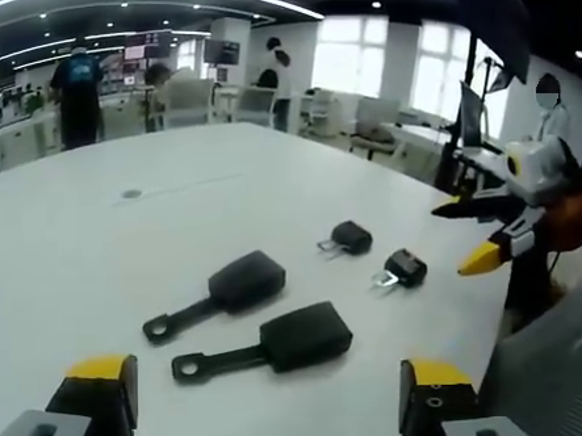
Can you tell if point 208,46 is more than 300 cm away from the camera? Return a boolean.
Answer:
True
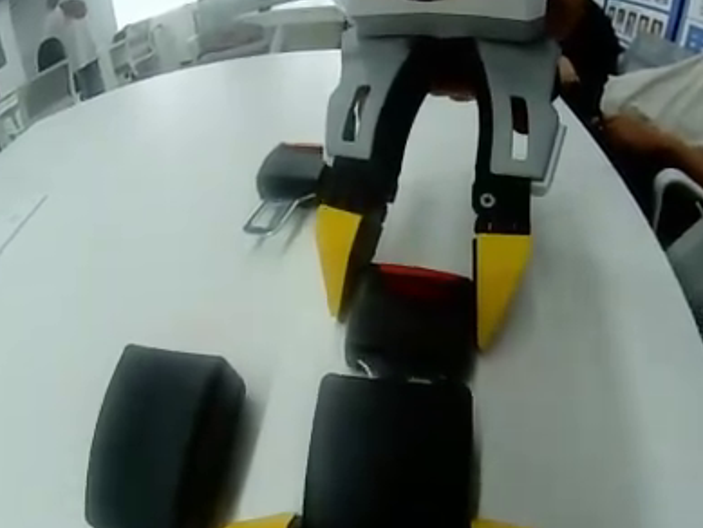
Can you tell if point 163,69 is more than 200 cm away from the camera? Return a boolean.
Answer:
True
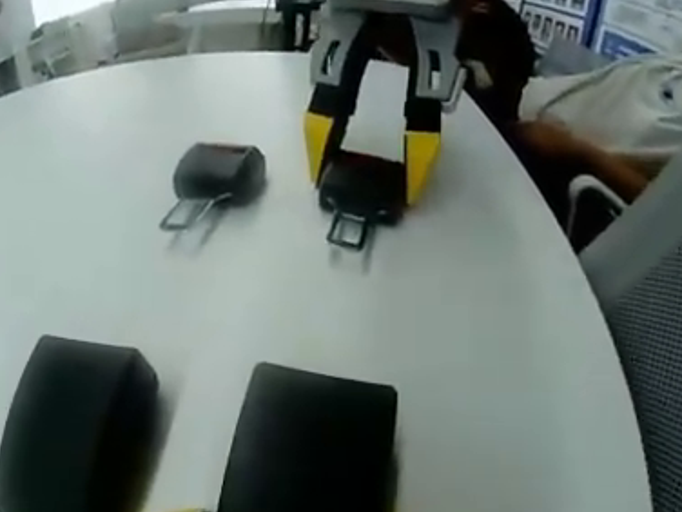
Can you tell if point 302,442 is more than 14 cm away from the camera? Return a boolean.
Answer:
False
